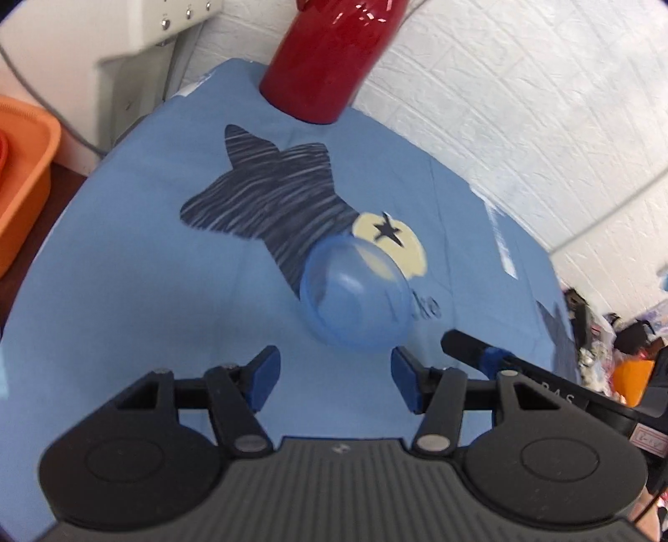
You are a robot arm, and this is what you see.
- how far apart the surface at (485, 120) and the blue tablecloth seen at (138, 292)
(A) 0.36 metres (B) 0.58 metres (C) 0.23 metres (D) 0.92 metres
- B
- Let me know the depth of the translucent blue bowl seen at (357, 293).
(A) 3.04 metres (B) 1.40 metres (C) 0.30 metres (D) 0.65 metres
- C
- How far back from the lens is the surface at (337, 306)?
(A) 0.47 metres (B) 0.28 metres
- B
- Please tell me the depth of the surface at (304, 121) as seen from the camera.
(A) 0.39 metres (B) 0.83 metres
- A
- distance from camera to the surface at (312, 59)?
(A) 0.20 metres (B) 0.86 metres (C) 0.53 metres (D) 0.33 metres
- D
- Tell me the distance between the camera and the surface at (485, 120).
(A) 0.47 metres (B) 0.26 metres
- A
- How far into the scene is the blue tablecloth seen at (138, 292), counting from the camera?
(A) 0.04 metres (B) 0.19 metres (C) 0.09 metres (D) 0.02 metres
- B
